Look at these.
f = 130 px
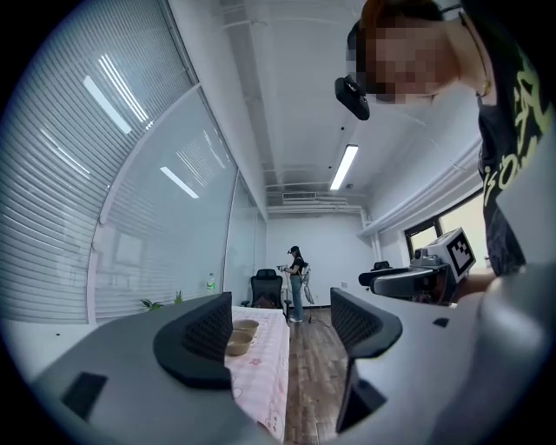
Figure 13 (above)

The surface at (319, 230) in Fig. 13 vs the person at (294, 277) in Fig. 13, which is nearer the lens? the person at (294, 277) in Fig. 13
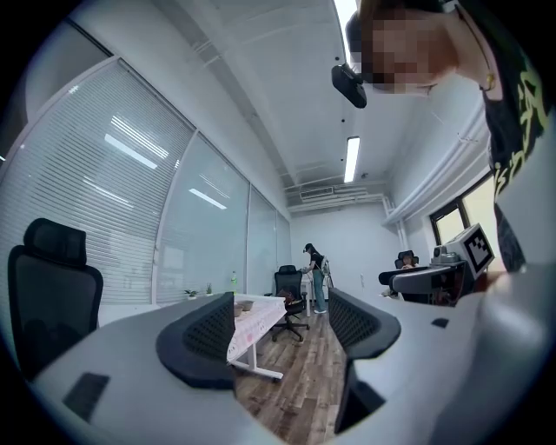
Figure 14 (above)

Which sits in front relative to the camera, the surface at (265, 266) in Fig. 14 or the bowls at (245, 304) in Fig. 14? the bowls at (245, 304) in Fig. 14
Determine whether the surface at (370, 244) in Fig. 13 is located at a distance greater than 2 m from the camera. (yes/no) yes
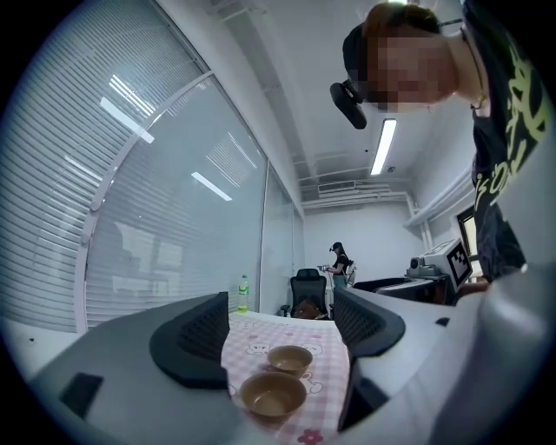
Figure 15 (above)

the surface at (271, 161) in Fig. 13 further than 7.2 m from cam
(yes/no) no
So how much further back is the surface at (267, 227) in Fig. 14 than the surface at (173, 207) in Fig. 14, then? around 1.62 m
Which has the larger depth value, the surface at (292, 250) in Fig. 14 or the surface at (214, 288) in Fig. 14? the surface at (292, 250) in Fig. 14
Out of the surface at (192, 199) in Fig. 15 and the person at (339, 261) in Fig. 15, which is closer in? the surface at (192, 199) in Fig. 15
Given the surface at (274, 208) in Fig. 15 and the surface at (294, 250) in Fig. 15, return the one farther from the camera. the surface at (294, 250) in Fig. 15
